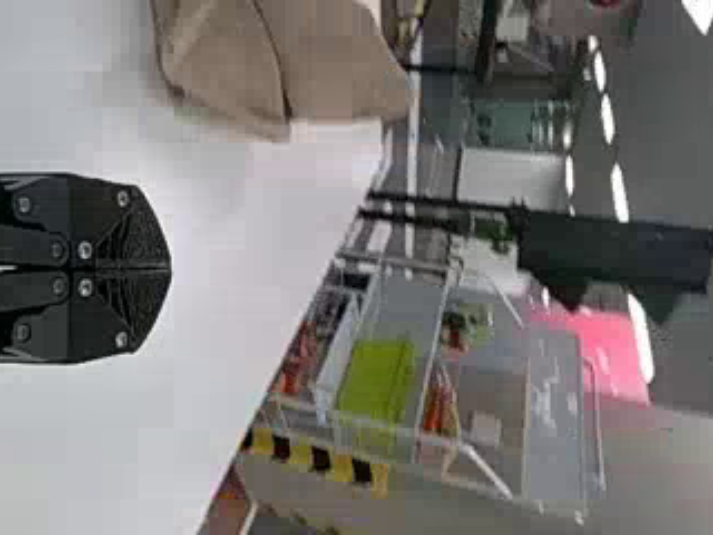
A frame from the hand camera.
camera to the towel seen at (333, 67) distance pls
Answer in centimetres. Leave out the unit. 33.0
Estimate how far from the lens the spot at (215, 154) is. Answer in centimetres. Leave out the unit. 38.1
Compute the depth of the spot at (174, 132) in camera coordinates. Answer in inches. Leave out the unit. 12.9
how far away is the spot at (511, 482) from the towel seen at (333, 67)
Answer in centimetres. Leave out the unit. 203.2
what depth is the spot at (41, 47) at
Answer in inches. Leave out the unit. 8.7
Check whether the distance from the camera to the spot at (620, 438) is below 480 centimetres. Yes.
